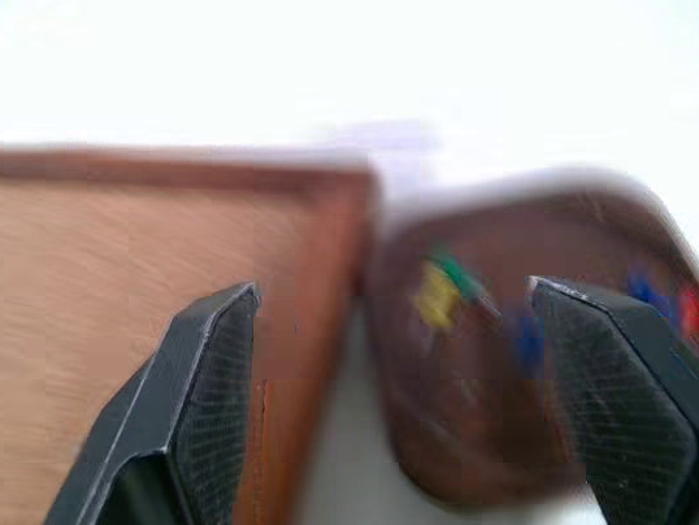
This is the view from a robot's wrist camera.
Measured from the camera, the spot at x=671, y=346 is 70 millimeters away.
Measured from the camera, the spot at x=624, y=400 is 71 millimeters away.
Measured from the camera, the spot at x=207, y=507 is 65 millimeters away.
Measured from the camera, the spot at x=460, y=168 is 179 millimeters away.
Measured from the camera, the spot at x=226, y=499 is 71 millimeters away.
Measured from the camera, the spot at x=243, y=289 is 93 millimeters away.
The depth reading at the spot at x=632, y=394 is 69 millimeters.
